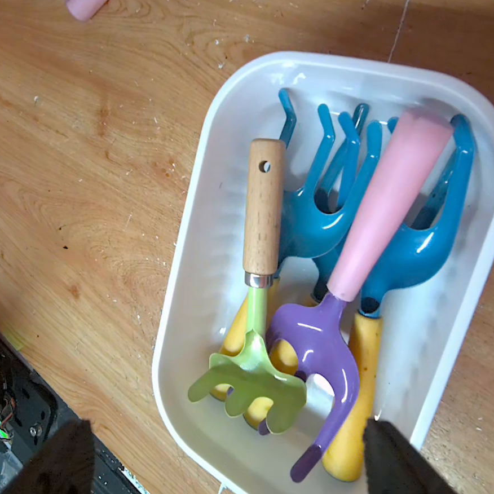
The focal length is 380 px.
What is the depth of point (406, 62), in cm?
23.7
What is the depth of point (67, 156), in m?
0.39
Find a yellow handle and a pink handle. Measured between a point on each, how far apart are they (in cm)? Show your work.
Yellow handle: at (342, 461), depth ≈ 23.7 cm
Pink handle: at (424, 132), depth ≈ 18.5 cm
Difference across the image ≈ 18.1 cm
Depth difference = 23.7 - 18.5 = 5.2 cm
Distance = √(difference across the image² + depth difference²) = √(18.1² + 5.2²) = 18.8 cm
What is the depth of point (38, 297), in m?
0.43
